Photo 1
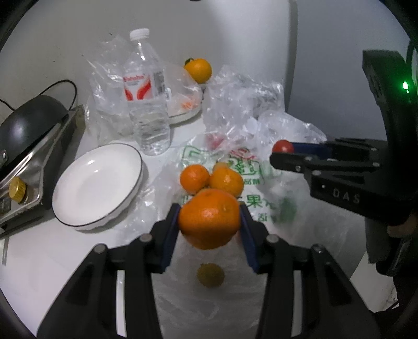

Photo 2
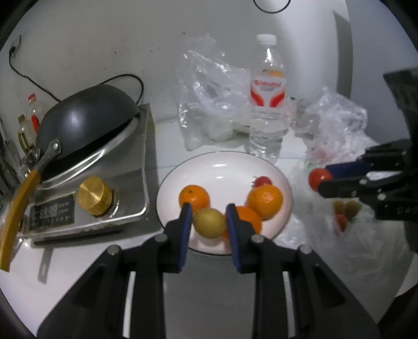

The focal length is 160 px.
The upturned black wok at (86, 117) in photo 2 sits 21.8 centimetres from the camera.
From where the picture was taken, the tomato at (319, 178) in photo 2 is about 13.2 centimetres away.
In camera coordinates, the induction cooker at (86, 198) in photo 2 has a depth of 12.4 centimetres.
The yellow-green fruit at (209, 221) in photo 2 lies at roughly 11.2 centimetres from the camera.
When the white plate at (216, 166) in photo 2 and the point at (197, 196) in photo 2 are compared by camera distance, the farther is the white plate at (216, 166) in photo 2.
